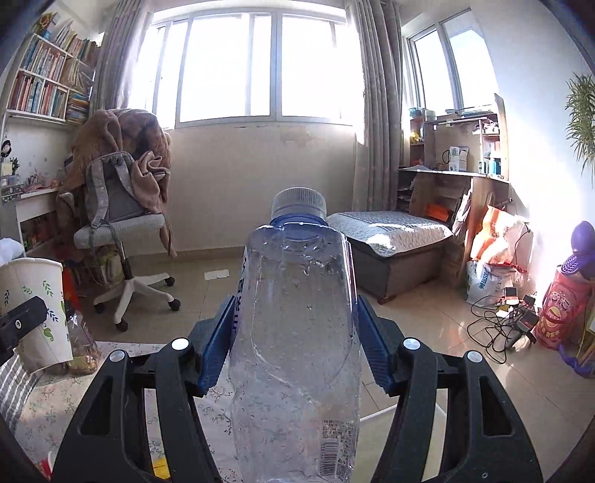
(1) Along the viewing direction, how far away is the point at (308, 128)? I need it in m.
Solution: 1.64
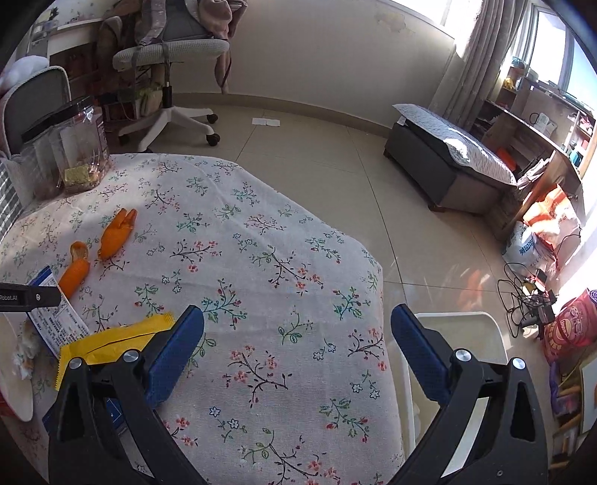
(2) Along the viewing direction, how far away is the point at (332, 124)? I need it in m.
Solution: 1.46
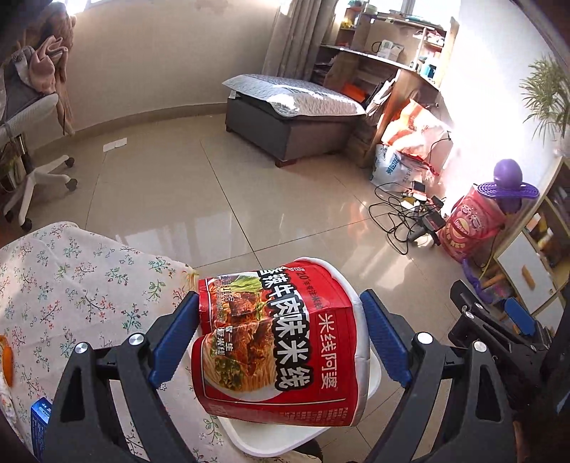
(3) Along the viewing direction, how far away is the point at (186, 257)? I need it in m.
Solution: 0.62
